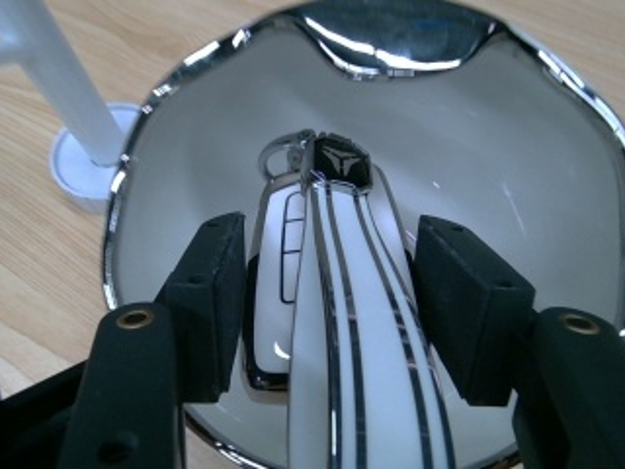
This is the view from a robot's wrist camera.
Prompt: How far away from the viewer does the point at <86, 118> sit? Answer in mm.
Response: 179 mm

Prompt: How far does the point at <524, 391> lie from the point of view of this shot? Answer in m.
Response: 0.073 m

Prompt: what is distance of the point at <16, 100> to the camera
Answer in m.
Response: 0.241 m

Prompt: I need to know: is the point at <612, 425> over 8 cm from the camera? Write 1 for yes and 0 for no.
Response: 0

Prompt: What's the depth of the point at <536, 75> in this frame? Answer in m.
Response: 0.103 m

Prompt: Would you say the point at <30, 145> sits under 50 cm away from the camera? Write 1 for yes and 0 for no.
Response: 1

